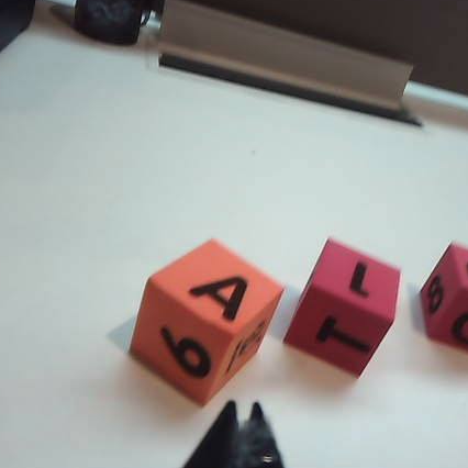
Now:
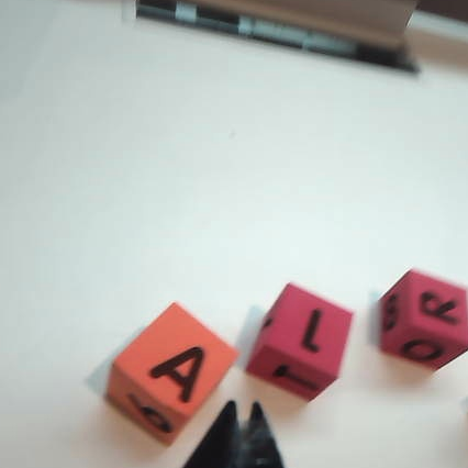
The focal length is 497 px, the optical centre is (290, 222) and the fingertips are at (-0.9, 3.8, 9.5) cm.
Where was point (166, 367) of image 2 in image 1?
[208, 288]
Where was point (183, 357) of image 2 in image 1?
[225, 283]
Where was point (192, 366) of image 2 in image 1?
[235, 292]
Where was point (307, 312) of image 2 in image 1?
[351, 263]
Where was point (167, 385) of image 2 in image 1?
[209, 304]
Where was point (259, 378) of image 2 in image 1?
[298, 349]
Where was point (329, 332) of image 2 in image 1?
[377, 282]
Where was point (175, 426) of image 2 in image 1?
[216, 359]
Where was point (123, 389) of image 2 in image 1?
[157, 318]
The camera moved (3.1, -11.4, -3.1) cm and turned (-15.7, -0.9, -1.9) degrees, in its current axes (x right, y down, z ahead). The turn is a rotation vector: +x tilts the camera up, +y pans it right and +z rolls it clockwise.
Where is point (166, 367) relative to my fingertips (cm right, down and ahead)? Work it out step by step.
Match in image 1: (208, 288)
Lens distortion: small
Corrected for the turn = (208, 288) rotated by (15.7, 0.9, 1.9) degrees = (216, 148)
Parallax in y = 148 - 367 = -219 px
Pixels from centre = 148 - 222 = -74 px
Depth = (focal length * move down - pixels from centre * move ahead) / parallax = (497 * (-11.4) - (-74) * (-3.1)) / (-219) = (-5665.8 - 229.4) / (-219) = -5895.2 / (-219) = 26.9 cm
Right of the camera = (x - centre x) * depth / focal length = (166 - 290) * 26.9 / 497 = -6.7 cm
Down from the camera = (y - centre y) * depth / focal length = (367 - 222) * 26.9 / 497 = 7.8 cm
Offset = (right, down, depth) - fingertips = (-6.7, 7.8, 26.9) - (-0.9, 3.8, 9.5) = (-5.8, 4.0, 17.4) cm
Between the fingers? no
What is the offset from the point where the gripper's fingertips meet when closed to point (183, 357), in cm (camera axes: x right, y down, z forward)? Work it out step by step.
Match in image 1: (225, 283)
Lens distortion: small
Corrected for the turn = (225, 283) rotated by (15.7, 0.9, 1.9) degrees = (233, 144)
Parallax in y = 144 - 357 = -213 px
Pixels from centre = 144 - 222 = -78 px
Depth = (focal length * move down - pixels from centre * move ahead) / parallax = (497 * (-11.4) - (-78) * (-3.1)) / (-213) = (-5665.8 - 241.8) / (-213) = -5907.6 / (-213) = 27.7 cm
Right of the camera = (x - centre x) * depth / focal length = (183 - 290) * 27.7 / 497 = -6.0 cm
Down from the camera = (y - centre y) * depth / focal length = (357 - 222) * 27.7 / 497 = 7.5 cm
Offset = (right, down, depth) - fingertips = (-6.0, 7.5, 27.7) - (-0.9, 3.8, 9.5) = (-5.1, 3.7, 18.2) cm
Between the fingers? no
